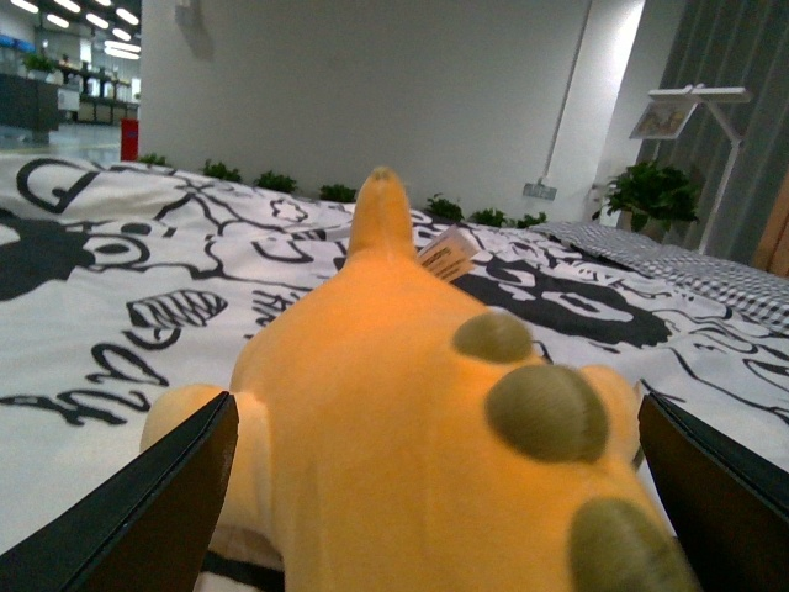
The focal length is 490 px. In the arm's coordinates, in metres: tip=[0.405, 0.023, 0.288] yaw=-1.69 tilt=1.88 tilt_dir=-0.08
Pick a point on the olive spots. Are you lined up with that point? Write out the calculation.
Olive spots: at (549, 413)
Where the gripper would land if lowered vertically: (433, 410)
Offset right in the picture ≈ 0.017 m
Offset up in the picture ≈ -0.016 m
Picture right, in the arm's axes = (cos(yaw), sin(yaw)) = (cos(-1.69), sin(-1.69)) = (-0.119, -0.993)
Picture up, in the arm's axes = (-sin(yaw), cos(yaw)) = (0.993, -0.119)
Move = offset right * picture right + offset up * picture up = 0.017 * (-0.119, -0.993) + (-0.016) * (0.993, -0.119) = (-0.018, -0.015) m
Goal = tip + move = (0.405, 0.023) + (-0.018, -0.015) = (0.387, 0.008) m
Length of the move = sqrt((-0.018)^2 + (-0.015)^2) = 0.023 m
Lined up (within 0.02 m)? 0.023 >= 0.02, so no
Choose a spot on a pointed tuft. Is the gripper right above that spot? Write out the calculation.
Pointed tuft: at (382, 211)
Where the gripper would land if lowered vertically: (433, 410)
Offset right in the picture ≈ -0.018 m
Offset up in the picture ≈ 0.149 m
Picture right, in the arm's axes = (cos(yaw), sin(yaw)) = (cos(-1.69), sin(-1.69)) = (-0.119, -0.993)
Picture up, in the arm's axes = (-sin(yaw), cos(yaw)) = (0.993, -0.119)
Move = offset right * picture right + offset up * picture up = -0.018 * (-0.119, -0.993) + 0.149 * (0.993, -0.119) = (0.150, 0.000) m
Goal = tip + move = (0.405, 0.023) + (0.150, 0.000) = (0.555, 0.023) m
Length of the move = sqrt(0.150^2 + 0.000^2) = 0.150 m
Lined up (within 0.02 m)? 0.150 >= 0.02, so no
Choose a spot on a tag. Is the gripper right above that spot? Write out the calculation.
Tag: at (446, 252)
Where the gripper would land if lowered vertically: (433, 410)
Offset right in the picture ≈ 0.018 m
Offset up in the picture ≈ 0.164 m
Picture right, in the arm's axes = (cos(yaw), sin(yaw)) = (cos(-1.69), sin(-1.69)) = (-0.119, -0.993)
Picture up, in the arm's axes = (-sin(yaw), cos(yaw)) = (0.993, -0.119)
Move = offset right * picture right + offset up * picture up = 0.018 * (-0.119, -0.993) + 0.164 * (0.993, -0.119) = (0.161, -0.037) m
Goal = tip + move = (0.405, 0.023) + (0.161, -0.037) = (0.566, -0.014) m
Length of the move = sqrt(0.161^2 + (-0.037)^2) = 0.165 m
Lined up (within 0.02 m)? 0.165 >= 0.02, so no
